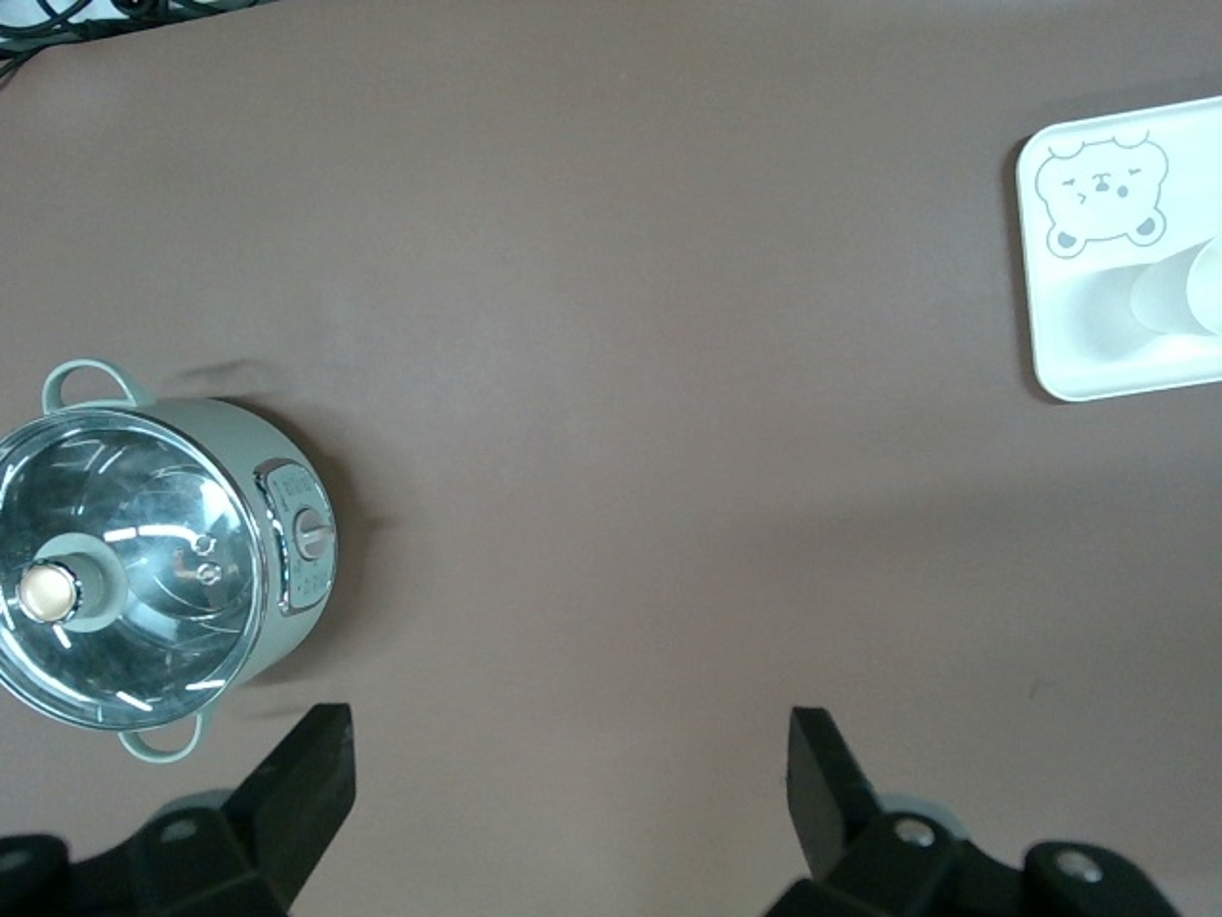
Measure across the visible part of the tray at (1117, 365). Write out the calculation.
Actual size ≈ 22.4 cm
Opposite edges: (1116, 115), (1141, 393)
Size in pixels = √((1141 − 1116)² + (393 − 115)²) = 279 px
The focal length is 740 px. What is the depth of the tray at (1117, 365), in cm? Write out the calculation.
Distance = focal length × actual size ÷ size in pixels = 740 × 22.4 ÷ 279 = 59.4 cm
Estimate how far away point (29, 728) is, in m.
0.703
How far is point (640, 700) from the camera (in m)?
0.663
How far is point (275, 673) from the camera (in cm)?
68.2
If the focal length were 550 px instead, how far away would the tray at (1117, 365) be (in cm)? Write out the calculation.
Distance = focal length × actual size ÷ size in pixels = 550 × 22.4 ÷ 279 = 44.2 cm
